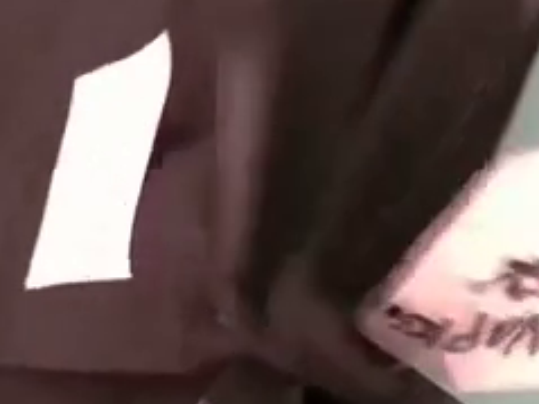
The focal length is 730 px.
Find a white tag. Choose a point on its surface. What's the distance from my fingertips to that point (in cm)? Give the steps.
Where the fingertips would meet: pixel (309, 348), depth ~ 11.0 cm
White tag: pixel (116, 104), depth ~ 15.1 cm
Ahead = object depth - fingertip depth = 15.1 - 11.0 = 4.1 cm
Right of the fingertips ~ -3.6 cm
Down from the fingertips ~ -4.3 cm
Straight-line distance = sqrt(ahead**2 + right**2 + down**2) = sqrt(4.1**2 + (-3.6)**2 + (-4.3)**2) = 6.9 cm
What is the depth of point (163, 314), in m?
0.134
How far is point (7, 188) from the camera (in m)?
0.149
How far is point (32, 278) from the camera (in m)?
0.141
